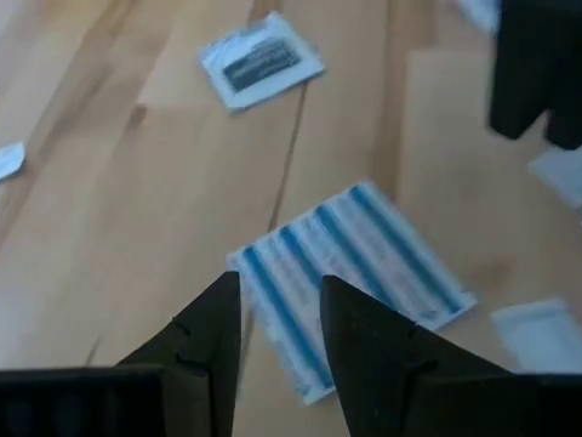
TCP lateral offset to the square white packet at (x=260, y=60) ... 0.5 centimeters left.
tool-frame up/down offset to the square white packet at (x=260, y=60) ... 6.5 centimeters up.
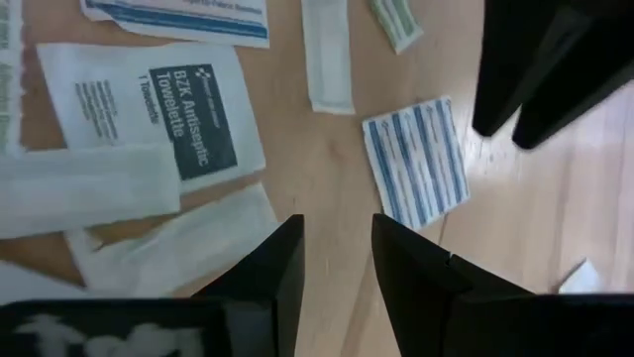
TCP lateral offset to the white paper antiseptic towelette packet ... 5.8 centimeters left.
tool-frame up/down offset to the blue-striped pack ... 0.7 centimeters up.
